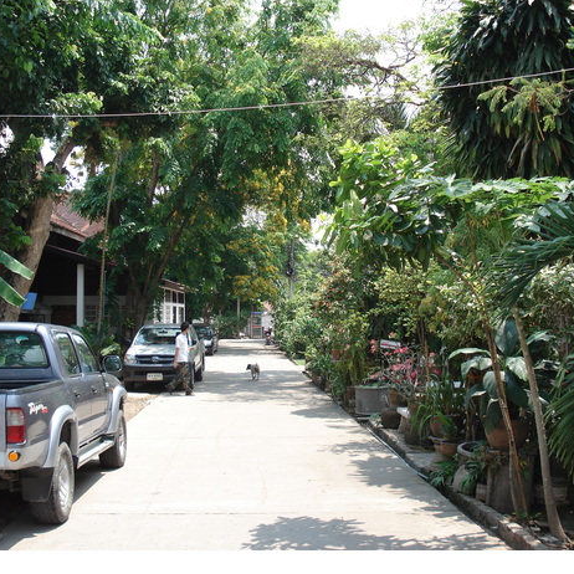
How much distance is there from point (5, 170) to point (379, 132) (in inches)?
319

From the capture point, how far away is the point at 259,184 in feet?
75.5

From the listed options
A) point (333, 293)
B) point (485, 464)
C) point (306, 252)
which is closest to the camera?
point (485, 464)

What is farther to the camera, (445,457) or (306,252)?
(306,252)

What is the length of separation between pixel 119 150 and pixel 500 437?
15.4 metres

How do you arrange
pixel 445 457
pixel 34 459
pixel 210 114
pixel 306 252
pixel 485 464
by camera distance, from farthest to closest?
pixel 306 252, pixel 210 114, pixel 445 457, pixel 485 464, pixel 34 459

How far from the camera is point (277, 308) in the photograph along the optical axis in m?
38.6

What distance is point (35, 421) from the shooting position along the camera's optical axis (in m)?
5.56

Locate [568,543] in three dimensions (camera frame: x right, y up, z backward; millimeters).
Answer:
(2179, -1986, -5261)

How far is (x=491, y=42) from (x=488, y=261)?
12.7 feet

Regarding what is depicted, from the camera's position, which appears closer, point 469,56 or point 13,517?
point 13,517

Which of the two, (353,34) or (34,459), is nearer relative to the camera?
(34,459)

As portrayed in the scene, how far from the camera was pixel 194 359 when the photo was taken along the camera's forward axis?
1838 cm

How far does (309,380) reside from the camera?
20503 mm

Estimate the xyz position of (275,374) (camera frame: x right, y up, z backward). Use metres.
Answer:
(-0.39, -2.91, -22.42)

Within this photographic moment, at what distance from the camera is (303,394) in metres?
17.1

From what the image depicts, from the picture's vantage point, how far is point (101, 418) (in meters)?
7.92

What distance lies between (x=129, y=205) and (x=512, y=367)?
17.8 meters

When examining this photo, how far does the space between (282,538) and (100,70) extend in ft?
37.1

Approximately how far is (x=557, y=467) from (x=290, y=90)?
14.7 m

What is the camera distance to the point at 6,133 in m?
13.8

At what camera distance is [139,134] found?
15503mm

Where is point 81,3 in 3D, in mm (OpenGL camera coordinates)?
(-3418, 4718, -11012)
